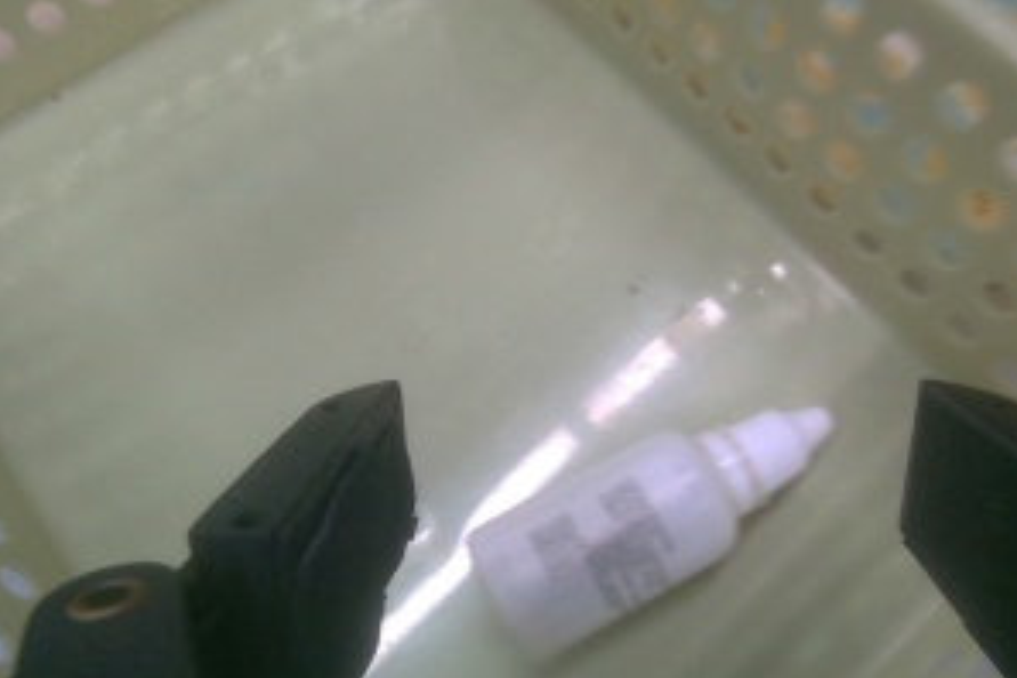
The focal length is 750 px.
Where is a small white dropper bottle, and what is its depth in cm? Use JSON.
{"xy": [624, 529], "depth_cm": 14.9}
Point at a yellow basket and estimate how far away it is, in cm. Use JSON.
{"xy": [689, 214], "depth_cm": 20.4}
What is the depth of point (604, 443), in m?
0.185
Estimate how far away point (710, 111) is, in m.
0.196
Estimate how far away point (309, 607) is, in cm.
7.1
